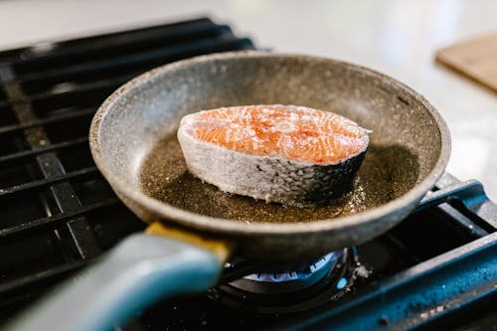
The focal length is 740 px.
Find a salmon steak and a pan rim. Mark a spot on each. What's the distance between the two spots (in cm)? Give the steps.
Salmon steak: at (273, 152), depth ≈ 54.0 cm
Pan rim: at (264, 227), depth ≈ 43.6 cm
Offset across the image ≈ 4.7 cm
Depth offset = 54.0 - 43.6 = 10.4 cm
Straight-line distance = √(offset across the image² + depth offset²) = √(4.7² + 10.4²) = 11.4 cm
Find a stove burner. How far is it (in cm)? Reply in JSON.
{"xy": [292, 284], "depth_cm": 53.1}
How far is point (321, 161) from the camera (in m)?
0.53
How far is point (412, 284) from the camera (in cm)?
48.3
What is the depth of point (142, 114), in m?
0.61
